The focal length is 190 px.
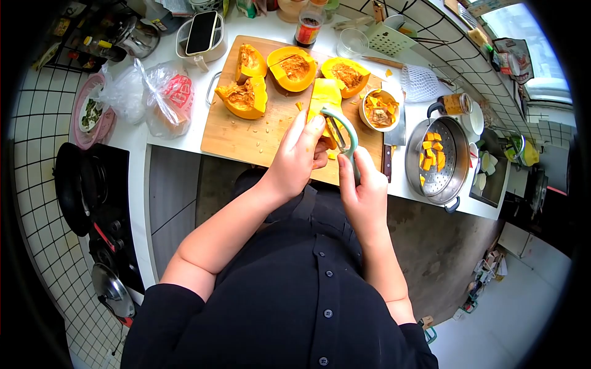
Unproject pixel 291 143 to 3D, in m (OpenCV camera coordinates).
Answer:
(-0.001, -0.043, 0.207)

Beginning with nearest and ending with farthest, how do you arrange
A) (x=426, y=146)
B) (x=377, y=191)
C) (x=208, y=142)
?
(x=377, y=191) < (x=208, y=142) < (x=426, y=146)

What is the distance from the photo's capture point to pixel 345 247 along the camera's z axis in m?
0.322

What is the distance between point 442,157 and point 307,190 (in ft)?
1.825

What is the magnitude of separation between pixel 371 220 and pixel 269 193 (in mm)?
134

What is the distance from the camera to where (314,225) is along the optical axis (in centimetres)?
33.6

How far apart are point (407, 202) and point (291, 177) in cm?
149.1

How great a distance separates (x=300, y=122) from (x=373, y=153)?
0.395 meters

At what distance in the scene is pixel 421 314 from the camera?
5.557ft

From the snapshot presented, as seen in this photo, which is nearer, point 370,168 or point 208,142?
point 370,168

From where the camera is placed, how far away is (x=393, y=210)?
1.368m

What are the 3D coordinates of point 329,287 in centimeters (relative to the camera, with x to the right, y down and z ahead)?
(4.0, 11.6, 18.4)

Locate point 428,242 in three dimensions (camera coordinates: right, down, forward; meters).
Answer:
(1.352, 0.600, 1.459)

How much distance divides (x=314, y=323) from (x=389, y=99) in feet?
1.751

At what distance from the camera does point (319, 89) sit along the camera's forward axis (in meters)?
0.206

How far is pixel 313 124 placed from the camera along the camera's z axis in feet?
0.653

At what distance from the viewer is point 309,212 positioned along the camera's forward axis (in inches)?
14.71

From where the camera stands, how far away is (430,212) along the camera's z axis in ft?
4.503

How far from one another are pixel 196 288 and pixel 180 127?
415 mm

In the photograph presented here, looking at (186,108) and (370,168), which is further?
(186,108)

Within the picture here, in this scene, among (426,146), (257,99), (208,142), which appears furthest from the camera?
(426,146)

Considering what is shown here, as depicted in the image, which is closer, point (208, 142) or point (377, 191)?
point (377, 191)

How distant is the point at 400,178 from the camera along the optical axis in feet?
1.913
